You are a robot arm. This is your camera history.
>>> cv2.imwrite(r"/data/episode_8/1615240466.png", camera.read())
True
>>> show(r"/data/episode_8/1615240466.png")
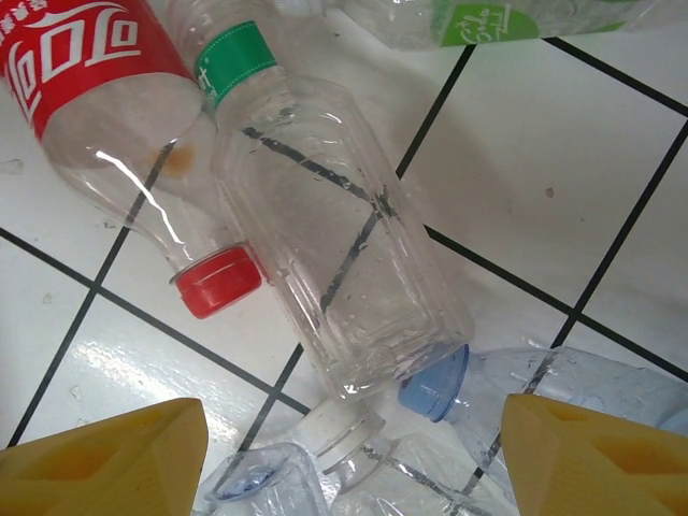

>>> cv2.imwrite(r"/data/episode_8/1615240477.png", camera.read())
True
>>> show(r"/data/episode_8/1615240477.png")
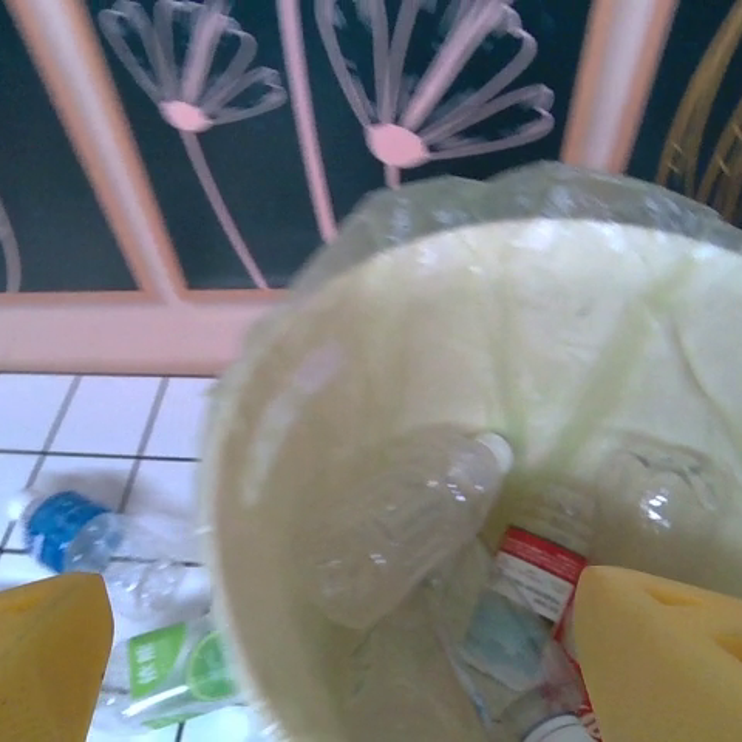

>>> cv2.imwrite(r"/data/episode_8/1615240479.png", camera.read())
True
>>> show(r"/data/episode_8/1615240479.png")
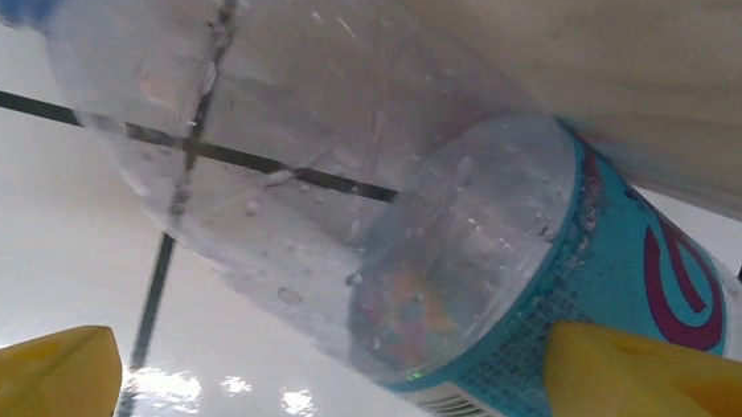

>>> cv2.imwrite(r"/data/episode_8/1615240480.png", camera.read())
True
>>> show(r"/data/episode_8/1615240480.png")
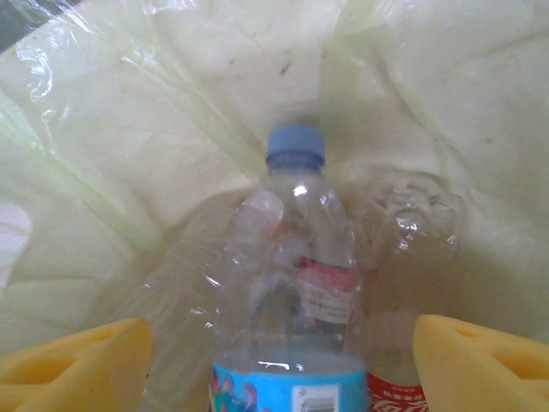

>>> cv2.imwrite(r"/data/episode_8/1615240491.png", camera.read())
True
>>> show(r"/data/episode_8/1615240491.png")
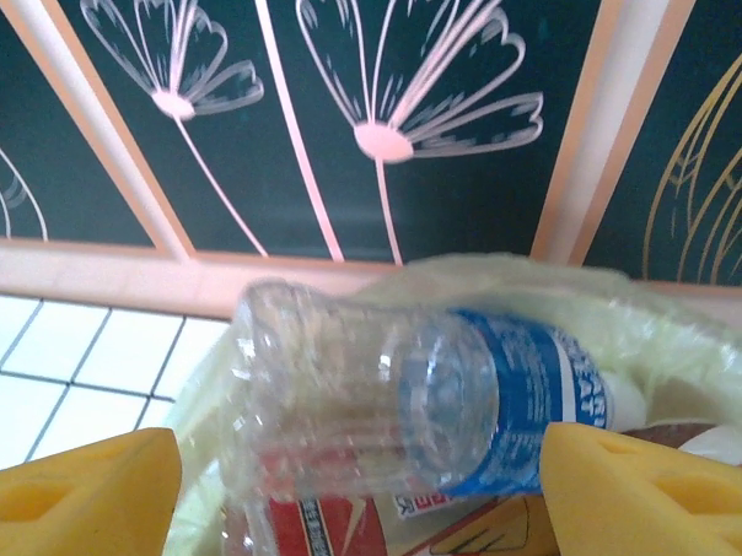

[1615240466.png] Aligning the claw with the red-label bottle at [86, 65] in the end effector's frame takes 8.5 centimetres to the left and 6.9 centimetres up.
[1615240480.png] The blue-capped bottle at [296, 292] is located 2.0 centimetres from the end effector's fingertips.
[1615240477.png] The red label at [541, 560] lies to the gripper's right.
